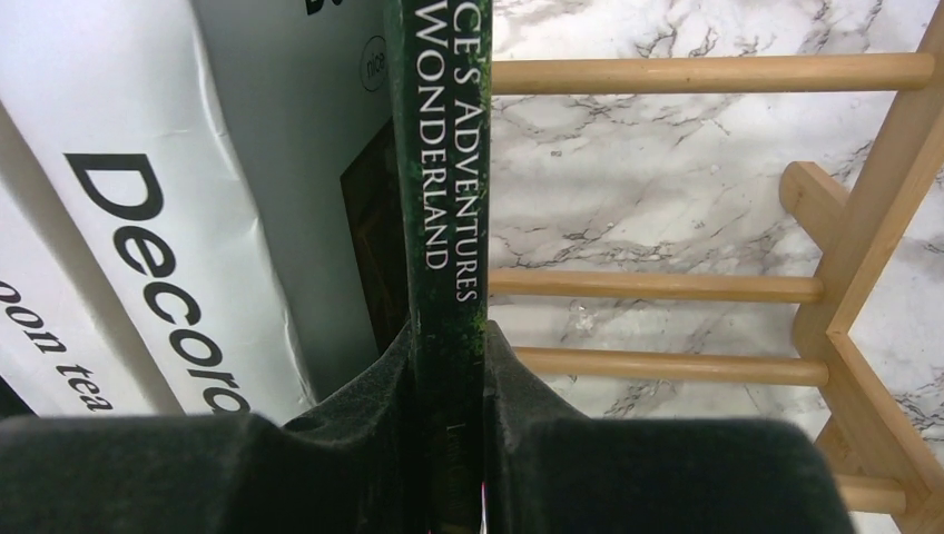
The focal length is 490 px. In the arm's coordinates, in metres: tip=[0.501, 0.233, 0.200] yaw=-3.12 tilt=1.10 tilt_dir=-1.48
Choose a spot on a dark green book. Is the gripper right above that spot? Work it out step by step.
Dark green book: at (438, 28)
Spot straight below the gripper: (457, 331)
Gap right in the image: about 0.015 m, after correcting for the viewing angle (in raw pixels, the point is left of the landing spot)
Gap up in the image: about 0.033 m
Image right, in the arm's axes = (cos(yaw), sin(yaw)) = (cos(-3.12), sin(-3.12)) = (-1.000, -0.022)
Image up, in the arm's axes = (-sin(yaw), cos(yaw)) = (0.022, -1.000)
Move = gap right * image right + gap up * image up = 0.015 * (-1.000, -0.022) + 0.033 * (0.022, -1.000) = (-0.014, -0.033) m
Goal = tip + move = (0.501, 0.233) + (-0.014, -0.033) = (0.487, 0.200) m
Length of the move = sqrt((-0.014)^2 + (-0.033)^2) = 0.036 m
Lined up (within 0.02 m)? 0.036 >= 0.02, so no
